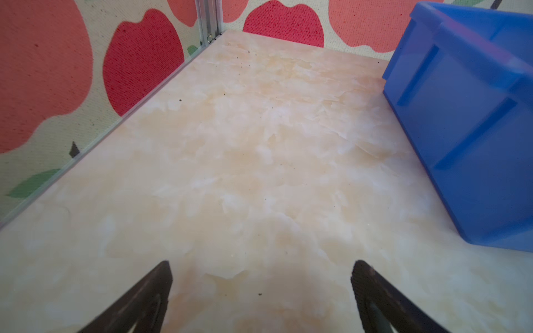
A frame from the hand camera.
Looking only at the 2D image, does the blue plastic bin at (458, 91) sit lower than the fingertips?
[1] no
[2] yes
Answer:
[1] no
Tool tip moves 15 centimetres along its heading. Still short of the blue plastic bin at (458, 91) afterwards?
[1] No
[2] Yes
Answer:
[1] No
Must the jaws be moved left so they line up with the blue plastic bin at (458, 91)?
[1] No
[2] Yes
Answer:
[1] No
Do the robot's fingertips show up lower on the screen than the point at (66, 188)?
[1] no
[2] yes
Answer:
[2] yes
